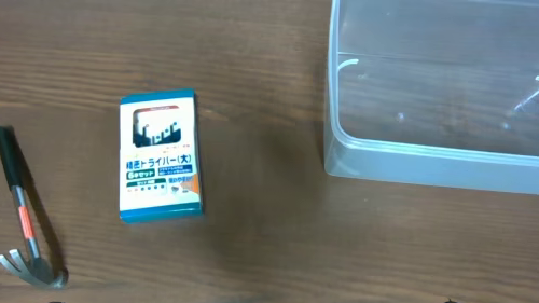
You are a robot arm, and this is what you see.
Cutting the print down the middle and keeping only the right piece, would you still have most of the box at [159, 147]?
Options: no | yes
no
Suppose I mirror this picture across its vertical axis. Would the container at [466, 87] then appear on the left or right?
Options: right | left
left
